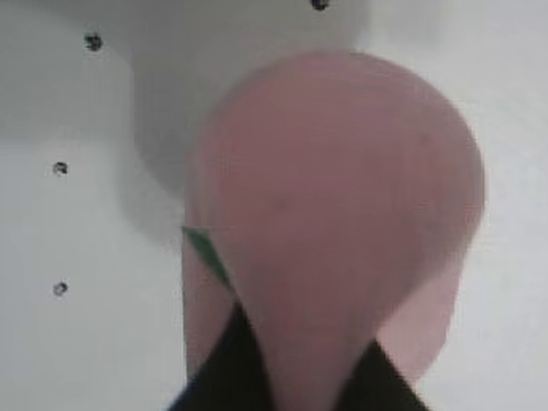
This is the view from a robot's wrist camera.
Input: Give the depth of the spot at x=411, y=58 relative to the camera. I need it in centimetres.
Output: 17.4 centimetres
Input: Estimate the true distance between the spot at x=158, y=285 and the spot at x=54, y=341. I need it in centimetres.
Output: 3.0 centimetres
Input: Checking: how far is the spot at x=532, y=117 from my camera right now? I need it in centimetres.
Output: 18.1 centimetres
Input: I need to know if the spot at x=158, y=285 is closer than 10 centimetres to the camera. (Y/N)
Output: N
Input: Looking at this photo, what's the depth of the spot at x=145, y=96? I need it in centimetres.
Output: 17.3 centimetres
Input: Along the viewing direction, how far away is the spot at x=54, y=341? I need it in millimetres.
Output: 203 millimetres
